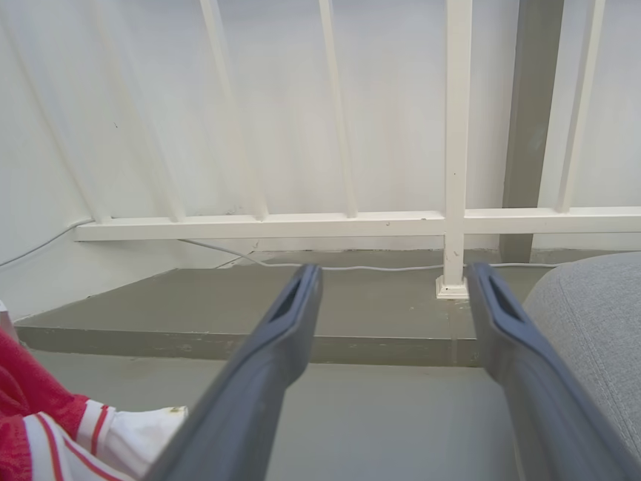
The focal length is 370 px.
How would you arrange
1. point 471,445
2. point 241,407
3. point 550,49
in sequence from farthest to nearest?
point 550,49
point 471,445
point 241,407

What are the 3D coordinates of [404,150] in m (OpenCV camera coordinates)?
(0.213, -0.227, 0.898)

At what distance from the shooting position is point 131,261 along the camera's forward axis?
1022 millimetres

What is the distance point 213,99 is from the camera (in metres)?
0.960

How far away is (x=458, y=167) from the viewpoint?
0.631 meters

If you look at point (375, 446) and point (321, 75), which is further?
point (321, 75)

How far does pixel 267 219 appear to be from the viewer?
2.621ft

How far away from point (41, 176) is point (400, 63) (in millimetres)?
822

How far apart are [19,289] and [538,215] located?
114.6cm

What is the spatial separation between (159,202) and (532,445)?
104.8cm

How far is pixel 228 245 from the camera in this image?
1038 millimetres

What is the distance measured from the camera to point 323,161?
0.968 metres

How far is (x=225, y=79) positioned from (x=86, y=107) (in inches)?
15.18

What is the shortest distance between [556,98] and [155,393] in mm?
1032

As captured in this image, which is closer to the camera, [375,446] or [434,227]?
[375,446]

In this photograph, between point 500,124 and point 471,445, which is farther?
point 500,124

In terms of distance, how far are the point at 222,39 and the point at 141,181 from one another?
464mm

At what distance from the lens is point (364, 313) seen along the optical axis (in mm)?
762

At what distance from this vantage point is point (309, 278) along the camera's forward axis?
0.102 meters

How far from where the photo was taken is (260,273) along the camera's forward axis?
0.977 m

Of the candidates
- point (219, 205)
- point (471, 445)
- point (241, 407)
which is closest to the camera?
point (241, 407)

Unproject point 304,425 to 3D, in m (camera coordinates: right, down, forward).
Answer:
(-0.026, 0.321, 0.633)

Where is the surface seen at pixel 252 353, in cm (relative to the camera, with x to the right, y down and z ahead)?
(-1.4, 2.4, 7.9)
